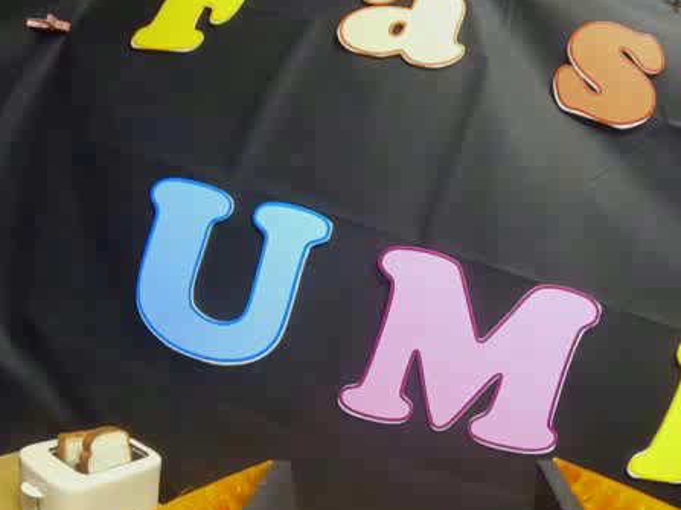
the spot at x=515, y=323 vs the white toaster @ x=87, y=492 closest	white toaster @ x=87, y=492
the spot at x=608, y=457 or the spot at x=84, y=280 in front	spot at x=608, y=457
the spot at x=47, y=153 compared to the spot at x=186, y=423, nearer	spot at x=186, y=423
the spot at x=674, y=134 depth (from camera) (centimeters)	72
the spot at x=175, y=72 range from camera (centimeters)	93
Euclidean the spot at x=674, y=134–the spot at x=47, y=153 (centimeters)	128
